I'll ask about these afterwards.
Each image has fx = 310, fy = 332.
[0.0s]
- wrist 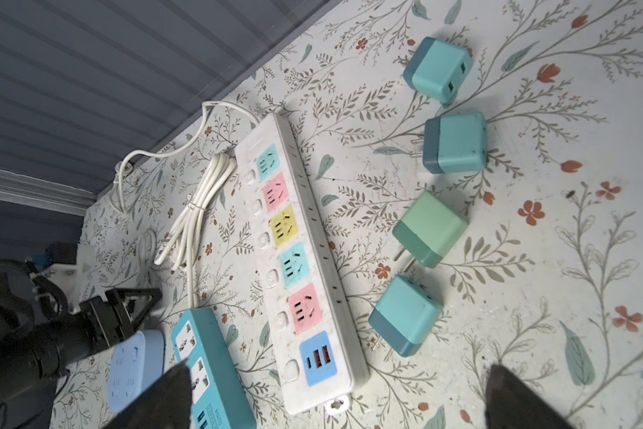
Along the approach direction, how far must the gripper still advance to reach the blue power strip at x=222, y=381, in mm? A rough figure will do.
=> Roughly 165 millimeters
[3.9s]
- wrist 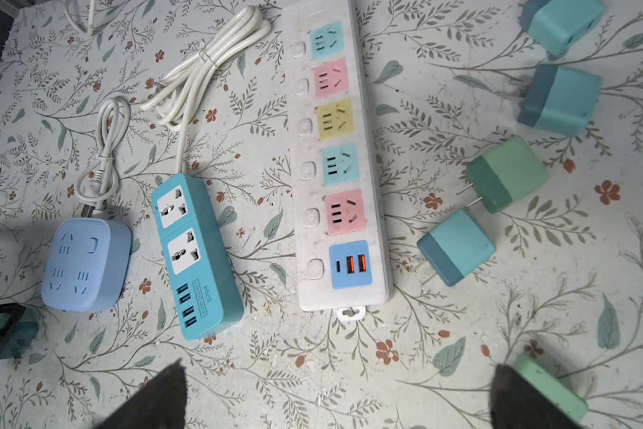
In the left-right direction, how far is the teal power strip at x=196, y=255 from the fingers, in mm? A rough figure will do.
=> 139 millimeters left
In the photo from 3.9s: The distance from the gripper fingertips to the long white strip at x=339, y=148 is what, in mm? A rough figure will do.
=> Roughly 213 millimeters
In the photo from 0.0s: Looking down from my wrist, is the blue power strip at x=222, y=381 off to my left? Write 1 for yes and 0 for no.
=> 1
